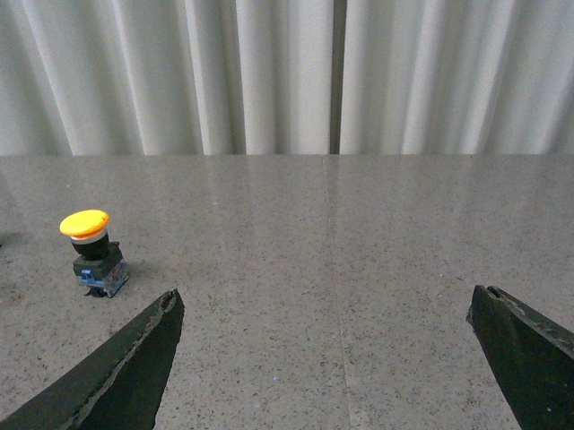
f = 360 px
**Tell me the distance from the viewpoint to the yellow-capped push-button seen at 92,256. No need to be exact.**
31cm.

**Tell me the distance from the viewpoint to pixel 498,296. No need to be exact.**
9cm.

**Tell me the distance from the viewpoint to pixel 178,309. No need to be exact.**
10cm.

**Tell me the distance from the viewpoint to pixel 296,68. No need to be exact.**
63cm.

